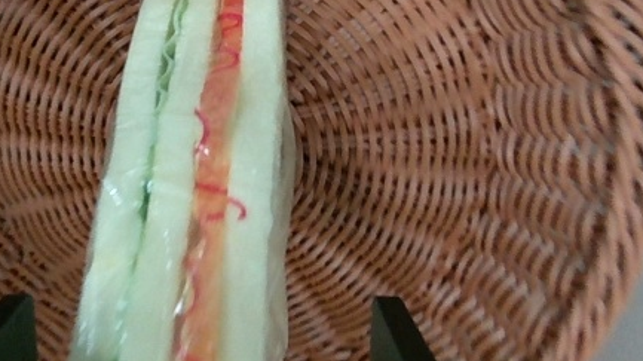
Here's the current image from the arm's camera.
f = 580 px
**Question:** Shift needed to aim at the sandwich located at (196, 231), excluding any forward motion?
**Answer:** Move 0.2 centimetres left and 2.4 centimetres up.

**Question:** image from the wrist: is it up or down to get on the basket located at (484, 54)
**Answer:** Up, as the camera sees it.

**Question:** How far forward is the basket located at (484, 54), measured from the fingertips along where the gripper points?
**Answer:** It's 6.4 centimetres.

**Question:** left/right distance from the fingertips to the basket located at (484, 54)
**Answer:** My estimate is 10.1 centimetres right.

